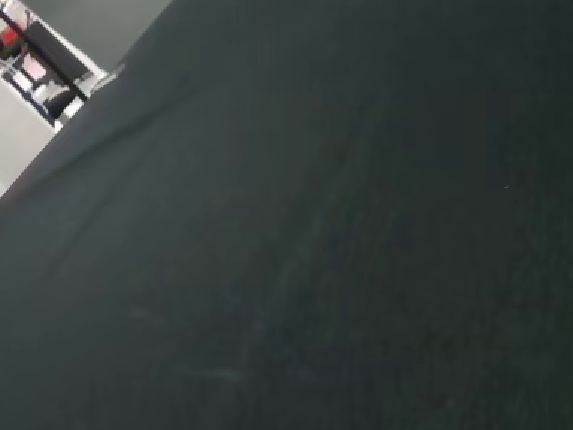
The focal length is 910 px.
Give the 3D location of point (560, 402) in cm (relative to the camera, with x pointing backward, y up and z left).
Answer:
(-17.5, -3.4, -5.0)

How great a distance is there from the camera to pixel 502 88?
0.28m

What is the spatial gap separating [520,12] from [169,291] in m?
0.16

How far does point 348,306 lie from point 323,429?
0.04 meters

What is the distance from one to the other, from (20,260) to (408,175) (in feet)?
1.10

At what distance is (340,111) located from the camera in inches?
14.33

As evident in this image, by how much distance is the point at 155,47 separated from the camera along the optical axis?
0.79 m

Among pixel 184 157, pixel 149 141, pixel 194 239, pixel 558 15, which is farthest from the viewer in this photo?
pixel 149 141

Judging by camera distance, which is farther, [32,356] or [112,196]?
[112,196]

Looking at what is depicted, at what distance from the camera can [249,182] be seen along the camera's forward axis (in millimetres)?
374

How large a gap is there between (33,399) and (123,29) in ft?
5.01

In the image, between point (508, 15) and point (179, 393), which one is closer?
point (179, 393)

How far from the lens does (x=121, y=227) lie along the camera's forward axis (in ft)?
1.48

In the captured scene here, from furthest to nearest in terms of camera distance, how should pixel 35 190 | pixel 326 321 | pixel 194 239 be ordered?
pixel 35 190, pixel 194 239, pixel 326 321

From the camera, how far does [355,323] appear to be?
0.790 ft

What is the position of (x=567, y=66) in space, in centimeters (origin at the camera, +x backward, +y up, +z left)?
(-26.6, 4.3, -8.0)

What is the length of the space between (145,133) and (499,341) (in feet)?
1.32

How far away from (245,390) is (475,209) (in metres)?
0.08

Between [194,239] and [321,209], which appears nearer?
[321,209]

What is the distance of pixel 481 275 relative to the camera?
0.22 m

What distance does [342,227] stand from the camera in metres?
0.29

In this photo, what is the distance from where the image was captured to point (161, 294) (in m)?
0.35

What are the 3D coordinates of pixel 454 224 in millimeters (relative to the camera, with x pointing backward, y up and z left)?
(-244, -2, -44)
